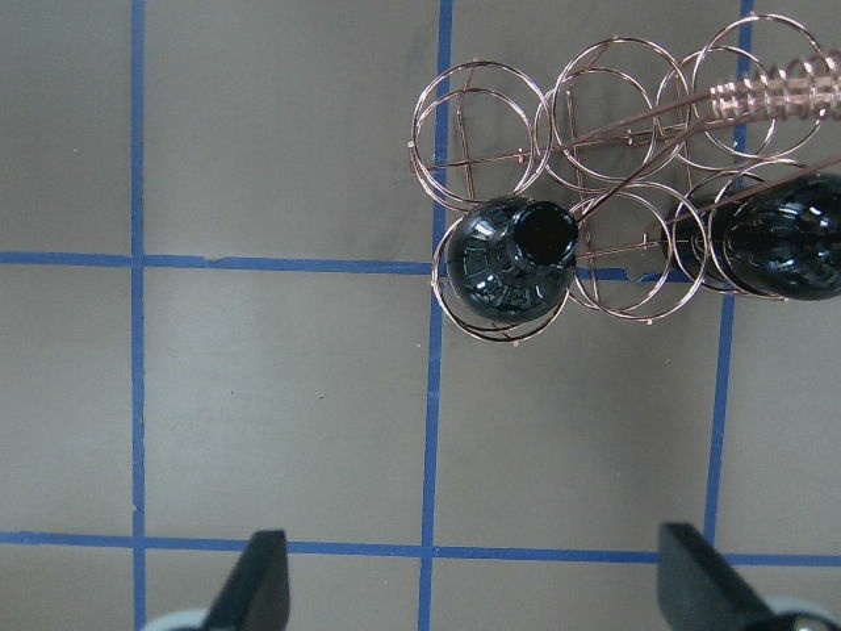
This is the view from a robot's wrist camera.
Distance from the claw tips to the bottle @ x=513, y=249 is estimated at 119 mm.
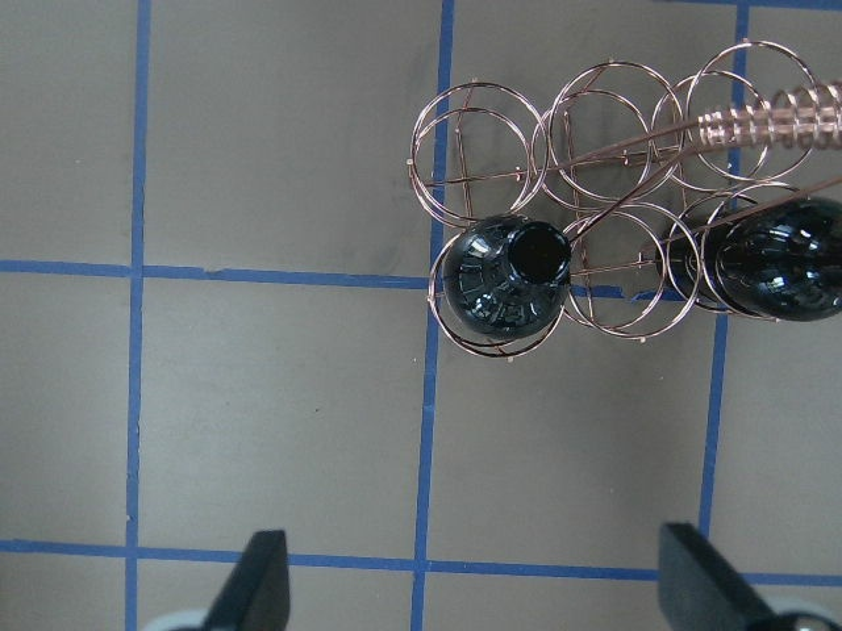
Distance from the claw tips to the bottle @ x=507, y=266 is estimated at 120 mm.
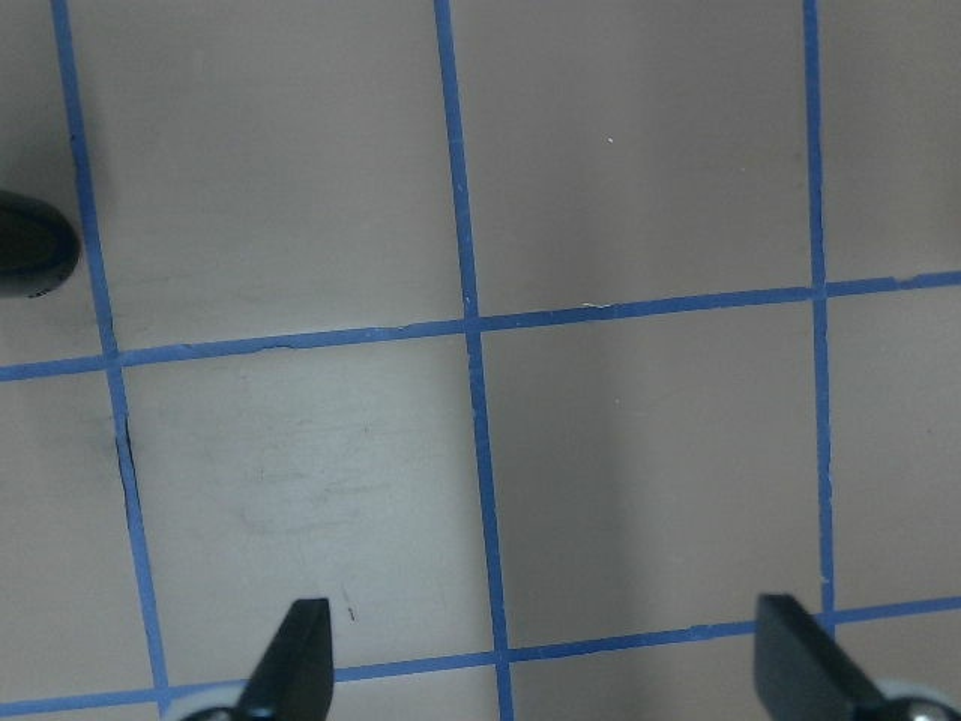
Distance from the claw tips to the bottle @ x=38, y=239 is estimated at 394 mm.
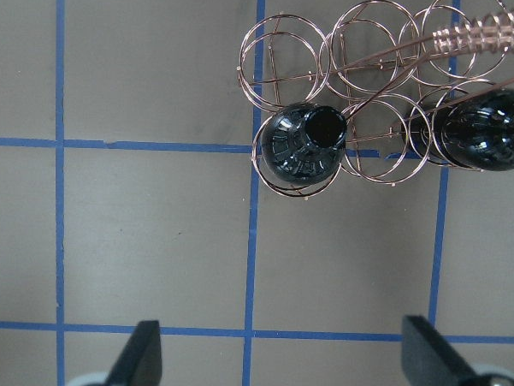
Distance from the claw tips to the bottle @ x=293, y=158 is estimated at 173 mm.
